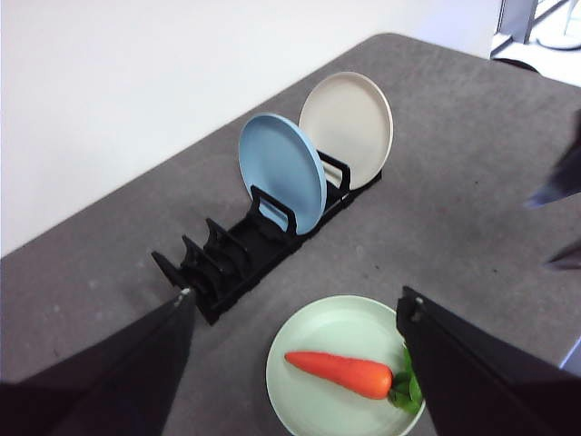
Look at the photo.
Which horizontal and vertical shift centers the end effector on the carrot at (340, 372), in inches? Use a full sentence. To point right at the carrot at (340, 372), I need to shift 2.1 inches to the right and 11.0 inches down.
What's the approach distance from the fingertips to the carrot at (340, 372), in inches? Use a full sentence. The approach depth from the fingertips to the carrot at (340, 372) is about 11.4 inches.
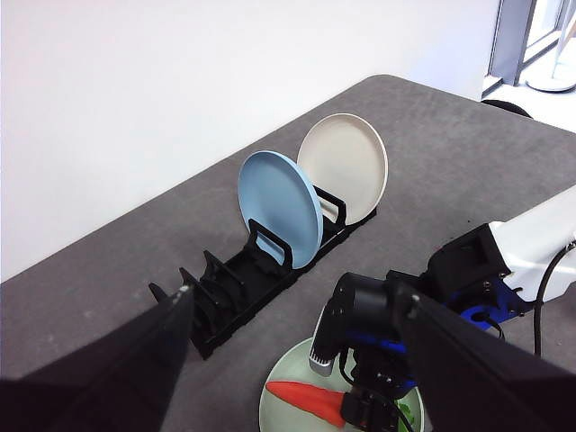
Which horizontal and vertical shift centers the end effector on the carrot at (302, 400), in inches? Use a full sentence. To point right at the carrot at (302, 400), I need to shift 0.4 inches to the right and 12.9 inches down.
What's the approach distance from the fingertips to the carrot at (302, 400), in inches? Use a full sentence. The approach depth from the fingertips to the carrot at (302, 400) is about 11.4 inches.
